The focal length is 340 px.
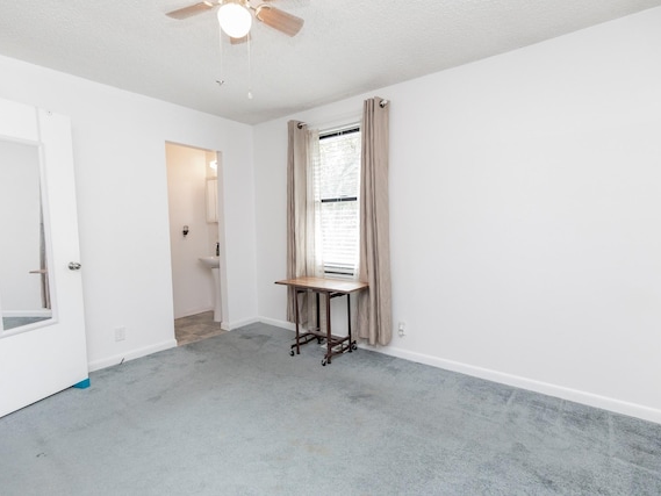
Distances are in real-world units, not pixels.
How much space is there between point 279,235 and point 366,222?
4.66 ft

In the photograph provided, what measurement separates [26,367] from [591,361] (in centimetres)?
404

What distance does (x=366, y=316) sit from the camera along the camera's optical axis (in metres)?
3.37

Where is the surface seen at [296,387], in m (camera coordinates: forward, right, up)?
(2.74, -0.27, -1.13)

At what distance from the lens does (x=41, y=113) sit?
2.58m

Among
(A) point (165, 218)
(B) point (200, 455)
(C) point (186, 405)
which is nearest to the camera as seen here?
(B) point (200, 455)

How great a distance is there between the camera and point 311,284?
133 inches

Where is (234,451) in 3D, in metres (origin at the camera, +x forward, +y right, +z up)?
(1.96, -0.56, -1.18)

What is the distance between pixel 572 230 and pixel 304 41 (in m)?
2.33

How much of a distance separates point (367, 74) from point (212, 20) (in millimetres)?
1352

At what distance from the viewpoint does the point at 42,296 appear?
2605 millimetres

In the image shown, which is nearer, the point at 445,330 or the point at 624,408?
the point at 624,408

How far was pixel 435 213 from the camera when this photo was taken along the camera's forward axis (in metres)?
3.02

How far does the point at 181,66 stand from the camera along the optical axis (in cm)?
275

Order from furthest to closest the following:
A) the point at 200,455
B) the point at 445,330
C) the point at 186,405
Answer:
the point at 445,330 > the point at 186,405 > the point at 200,455

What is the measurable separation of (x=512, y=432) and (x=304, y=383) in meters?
1.51

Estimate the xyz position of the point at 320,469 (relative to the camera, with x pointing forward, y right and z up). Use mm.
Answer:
(1802, -56, -1182)

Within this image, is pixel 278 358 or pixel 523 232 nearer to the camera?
pixel 523 232

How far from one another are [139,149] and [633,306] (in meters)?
4.29

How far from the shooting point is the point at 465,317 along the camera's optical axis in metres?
2.91

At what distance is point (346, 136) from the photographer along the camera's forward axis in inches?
140

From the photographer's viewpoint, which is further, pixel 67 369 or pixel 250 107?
pixel 250 107

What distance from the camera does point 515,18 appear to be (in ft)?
7.11
